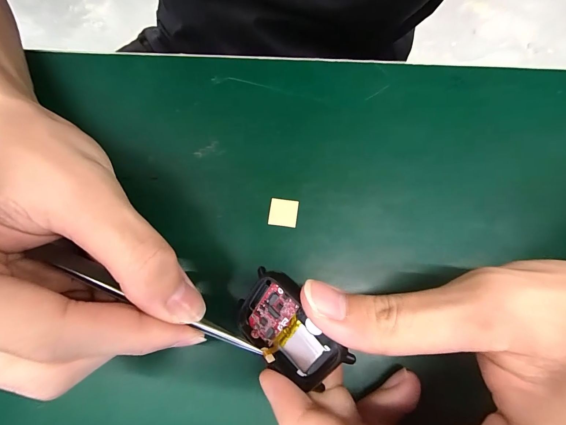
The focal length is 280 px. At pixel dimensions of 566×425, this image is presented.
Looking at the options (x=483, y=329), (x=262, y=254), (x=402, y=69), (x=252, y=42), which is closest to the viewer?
(x=483, y=329)

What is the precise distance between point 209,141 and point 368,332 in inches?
5.44

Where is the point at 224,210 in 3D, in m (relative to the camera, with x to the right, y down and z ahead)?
(-0.033, -0.001, 0.158)

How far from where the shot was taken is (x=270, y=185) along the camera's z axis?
16.2cm

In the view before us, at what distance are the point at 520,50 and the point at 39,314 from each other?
1.62 metres

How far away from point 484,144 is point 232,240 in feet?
0.52

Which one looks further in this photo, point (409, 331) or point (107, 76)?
point (107, 76)

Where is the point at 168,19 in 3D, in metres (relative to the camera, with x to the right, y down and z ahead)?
(-0.159, -0.267, 0.386)

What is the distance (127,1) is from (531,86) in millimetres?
1610

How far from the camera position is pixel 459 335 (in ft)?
0.29

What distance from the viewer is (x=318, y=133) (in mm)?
172

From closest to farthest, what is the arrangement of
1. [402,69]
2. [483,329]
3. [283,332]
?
1. [483,329]
2. [283,332]
3. [402,69]

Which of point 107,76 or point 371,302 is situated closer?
point 371,302

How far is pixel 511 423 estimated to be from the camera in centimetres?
7.2

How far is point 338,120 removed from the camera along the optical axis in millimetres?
177

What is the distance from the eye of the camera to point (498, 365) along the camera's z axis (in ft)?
0.28

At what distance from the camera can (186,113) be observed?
0.590ft

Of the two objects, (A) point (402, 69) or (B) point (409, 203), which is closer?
(B) point (409, 203)

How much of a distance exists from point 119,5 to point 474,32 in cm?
153.9

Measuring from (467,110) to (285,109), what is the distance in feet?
0.37

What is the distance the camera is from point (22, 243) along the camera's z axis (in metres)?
0.10

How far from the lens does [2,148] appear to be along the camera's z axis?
0.10 metres

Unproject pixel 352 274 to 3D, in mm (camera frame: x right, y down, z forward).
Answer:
(36, 32, 145)
